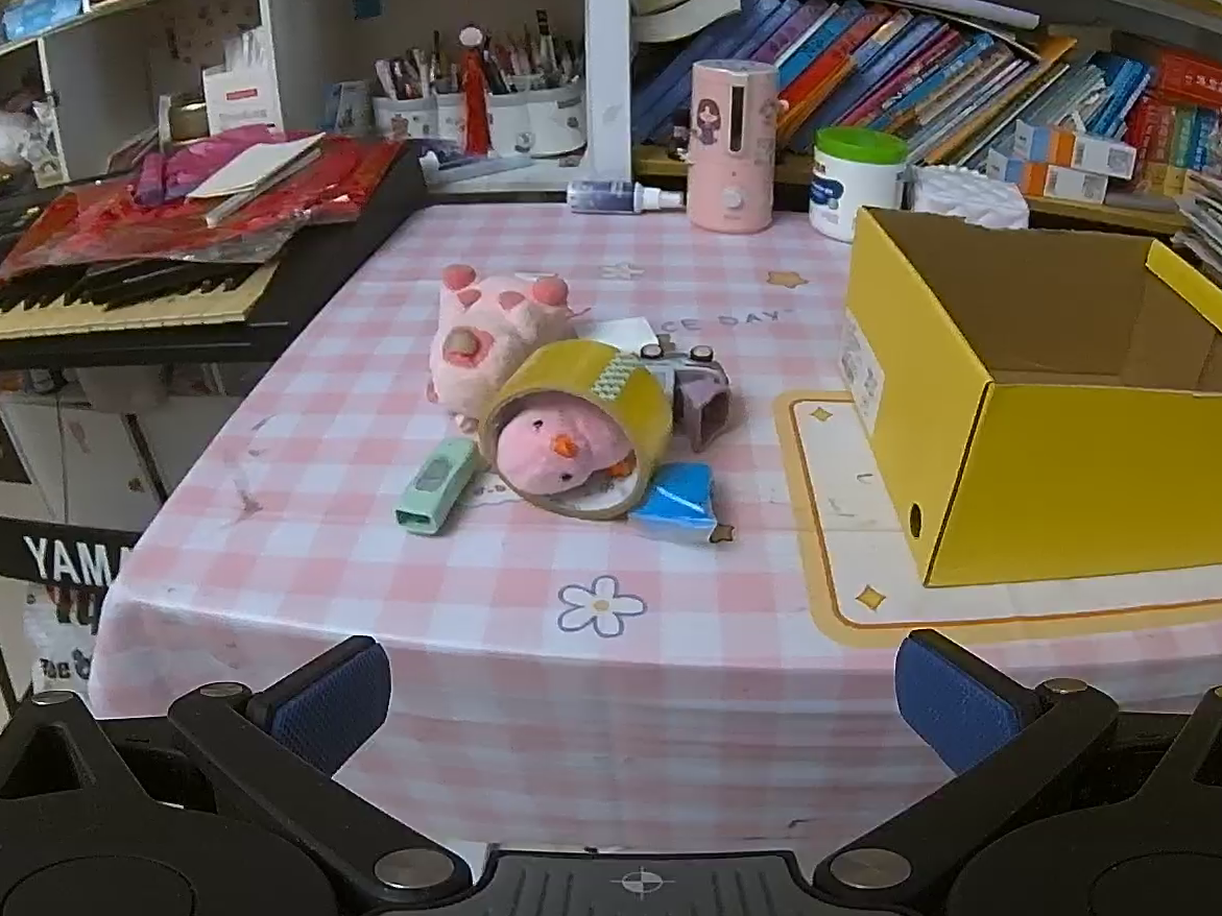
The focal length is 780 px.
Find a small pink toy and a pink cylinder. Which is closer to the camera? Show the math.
Small pink toy: pixel (558, 441), depth ≈ 37.9 cm
Pink cylinder: pixel (733, 97), depth ≈ 66.4 cm
Compare the depths: 37.9 < 66.4
Answer: small pink toy
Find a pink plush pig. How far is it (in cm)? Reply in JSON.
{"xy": [500, 318], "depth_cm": 45.9}
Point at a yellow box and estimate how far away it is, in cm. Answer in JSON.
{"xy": [1069, 404], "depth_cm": 30.1}
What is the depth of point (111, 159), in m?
0.903
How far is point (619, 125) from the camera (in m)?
0.767
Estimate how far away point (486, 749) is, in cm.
37.6
